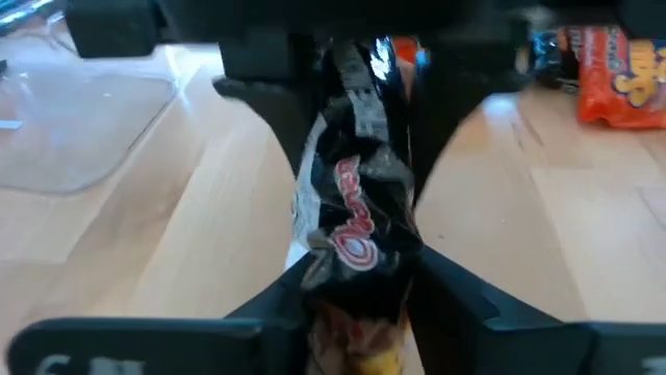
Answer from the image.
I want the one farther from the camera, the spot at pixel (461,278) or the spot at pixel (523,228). The spot at pixel (523,228) is further.
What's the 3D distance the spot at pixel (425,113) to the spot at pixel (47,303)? Best guess: 20.7 centimeters.
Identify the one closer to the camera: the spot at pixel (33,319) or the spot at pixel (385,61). Going with the spot at pixel (385,61).
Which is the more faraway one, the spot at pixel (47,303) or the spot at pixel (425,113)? I'd go with the spot at pixel (47,303).
